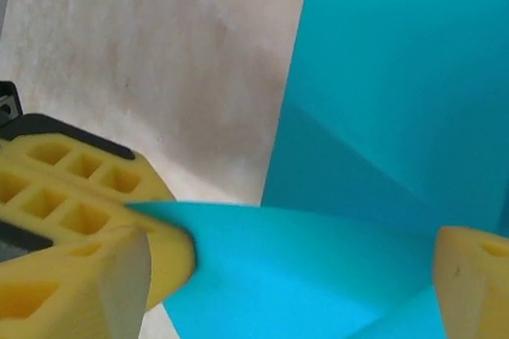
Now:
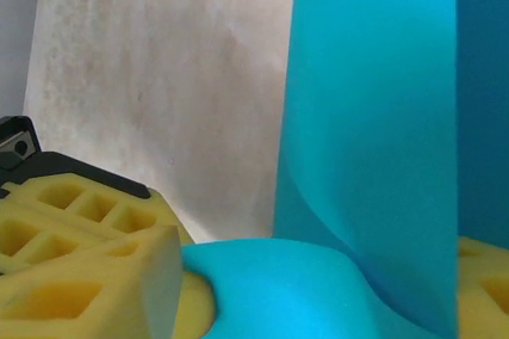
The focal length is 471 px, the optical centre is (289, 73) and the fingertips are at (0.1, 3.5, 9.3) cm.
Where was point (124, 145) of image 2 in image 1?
[109, 128]
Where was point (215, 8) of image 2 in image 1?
[206, 1]
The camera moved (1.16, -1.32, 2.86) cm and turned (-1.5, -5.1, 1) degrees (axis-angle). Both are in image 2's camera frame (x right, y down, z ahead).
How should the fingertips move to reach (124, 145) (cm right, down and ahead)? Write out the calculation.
Match in image 1: (109, 128)
Lens distortion: small
With the camera's turn undone = (109, 128) rotated by (1.5, 5.1, -1) degrees = (157, 117)
Shift in x = 157 − 124 = 33 px
Pixels from centre = 157 − 289 = -132 px
Depth = (focal length × move right − pixels from centre × move ahead) / shift = (471 × 1.16 − (-132) × 2.86) / 33 = (546.36 − (-377.52)) / 33 = 923.88 / 33 = 28.0 cm
Right of the camera = (x − centre x) × depth / focal length = (124 − 289) × 28.0 / 471 = -9.8 cm
Down from the camera = (y − centre y) × depth / focal length = (145 − 73) × 28.0 / 471 = 4.3 cm
Offset = (right, down, depth) − fingertips = (-9.8, 4.3, 28.0) − (0.1, 3.5, 9.3) = (-9.9, 0.8, 18.7) cm
Is that point where the fingertips would close? no
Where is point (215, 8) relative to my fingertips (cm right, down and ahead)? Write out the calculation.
Match in image 1: (206, 1)
Lens distortion: small
With the camera's turn undone = (206, 1) rotated by (1.5, 5.1, -1) degrees = (247, -10)
Shift in x = 247 − 215 = 32 px
Pixels from centre = 247 − 289 = -42 px
Depth = (focal length × move right − pixels from centre × move ahead) / shift = (471 × 1.16 − (-42) × 2.86) / 32 = (546.36 − (-120.12)) / 32 = 666.48 / 32 = 20.8 cm
Right of the camera = (x − centre x) × depth / focal length = (215 − 289) × 20.8 / 471 = -3.3 cm
Down from the camera = (y − centre y) × depth / focal length = (8 − 73) × 20.8 / 471 = -2.9 cm
Offset = (right, down, depth) − fingertips = (-3.3, -2.9, 20.8) − (0.1, 3.5, 9.3) = (-3.4, -6.4, 11.5) cm
Is that point where the fingertips would close? no
